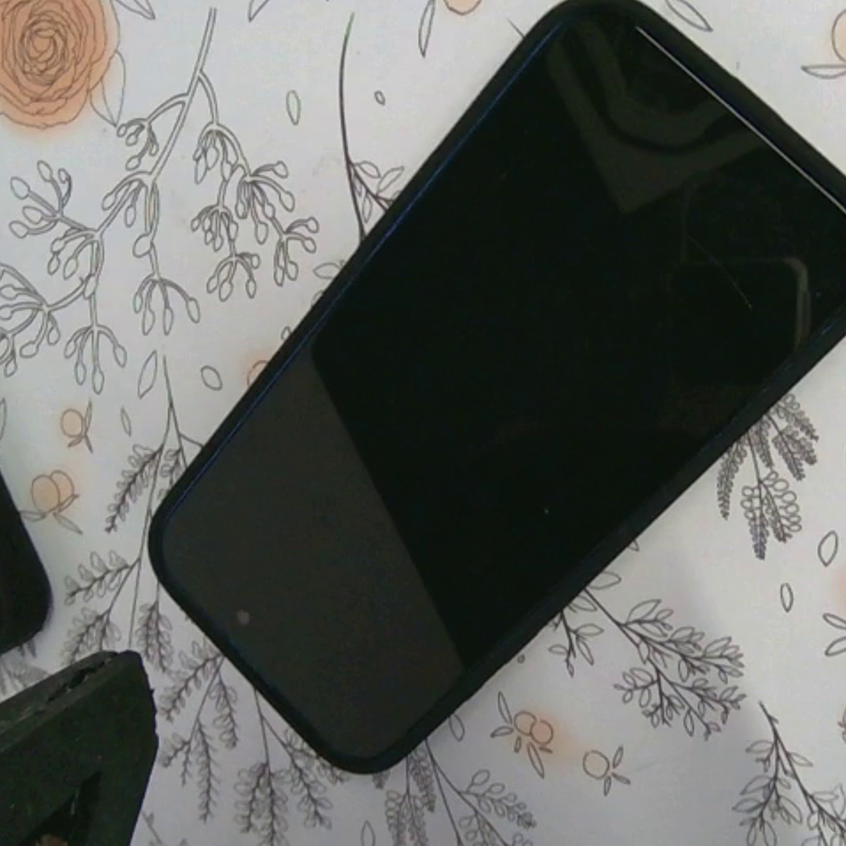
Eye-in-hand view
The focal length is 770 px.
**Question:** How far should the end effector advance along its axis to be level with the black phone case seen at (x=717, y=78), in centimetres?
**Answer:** 7.1 cm.

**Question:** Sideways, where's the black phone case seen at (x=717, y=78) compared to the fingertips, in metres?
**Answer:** Right 0.034 m.

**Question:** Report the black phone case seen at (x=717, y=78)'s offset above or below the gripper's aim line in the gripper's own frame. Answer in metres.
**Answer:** Up 0.069 m.

